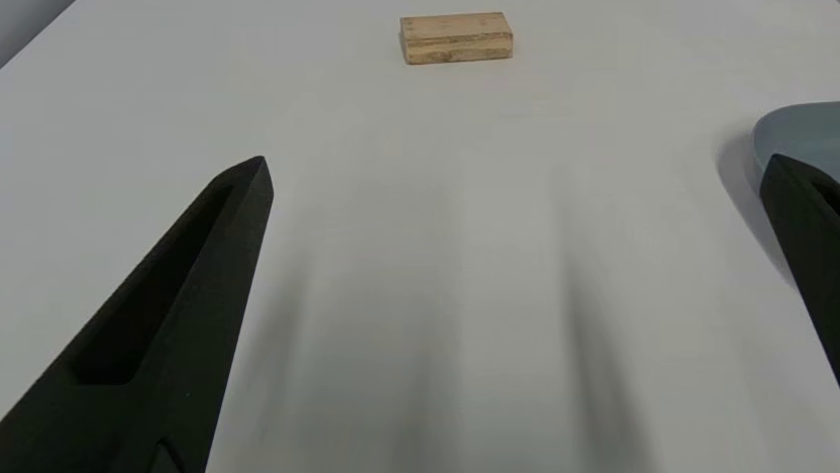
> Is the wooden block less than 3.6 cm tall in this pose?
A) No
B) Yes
B)
